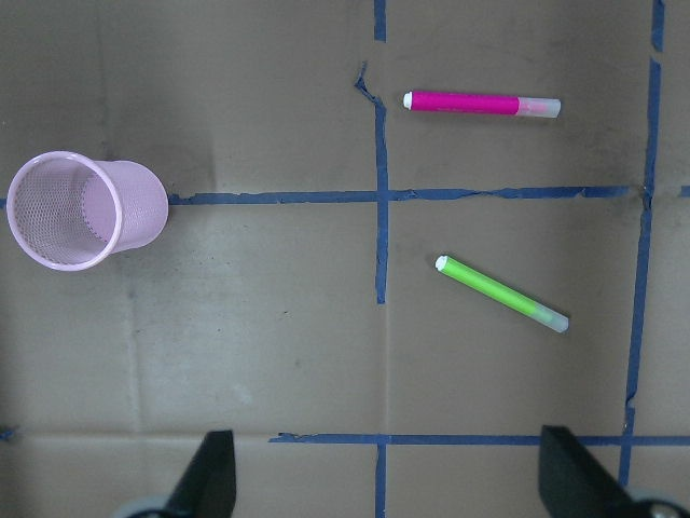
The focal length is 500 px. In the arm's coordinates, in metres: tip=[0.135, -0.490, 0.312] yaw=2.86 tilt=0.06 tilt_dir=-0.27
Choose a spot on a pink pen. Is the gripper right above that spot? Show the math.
Pink pen: pixel (421, 101)
Spot straight below the gripper: (379, 289)
Error right in the picture ≈ 0.038 m
Error up in the picture ≈ 0.167 m
Picture right, in the arm's axes = (cos(yaw), sin(yaw)) = (cos(2.86), sin(2.86)) = (-0.961, 0.278)
Picture up, in the arm's axes = (-sin(yaw), cos(yaw)) = (-0.278, -0.961)
Move = error right × picture right + error up × picture up = 0.038 × (-0.961, 0.278) + 0.167 × (-0.278, -0.961) = (-0.083, -0.150) m
Target = tip + move = (0.135, -0.490) + (-0.083, -0.150) = (0.052, -0.640) m
Distance to move = √((-0.083)² + (-0.150)²) = 0.171 m
Lined up (within 0.02 m)? 0.171 ≥ 0.02, so no
